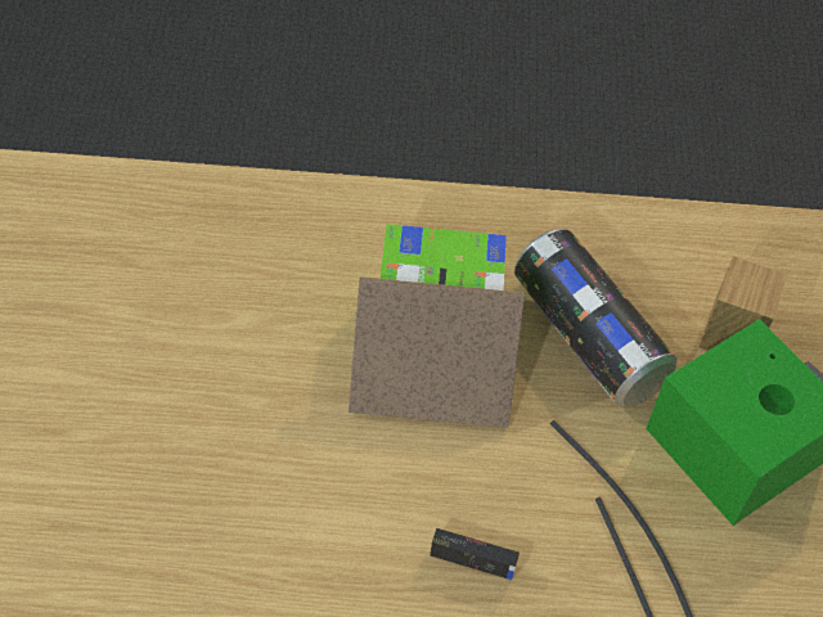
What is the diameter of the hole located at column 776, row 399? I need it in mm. 24 mm
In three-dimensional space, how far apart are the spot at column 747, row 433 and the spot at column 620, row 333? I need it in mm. 114 mm
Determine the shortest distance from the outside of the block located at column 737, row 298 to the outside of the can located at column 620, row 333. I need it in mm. 39 mm
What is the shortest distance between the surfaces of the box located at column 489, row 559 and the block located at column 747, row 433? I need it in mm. 140 mm
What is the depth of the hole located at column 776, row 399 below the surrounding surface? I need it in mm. 13 mm
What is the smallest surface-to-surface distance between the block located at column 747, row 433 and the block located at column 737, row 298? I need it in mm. 9 mm
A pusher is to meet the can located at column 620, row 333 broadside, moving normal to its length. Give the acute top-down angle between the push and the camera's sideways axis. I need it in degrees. 36°
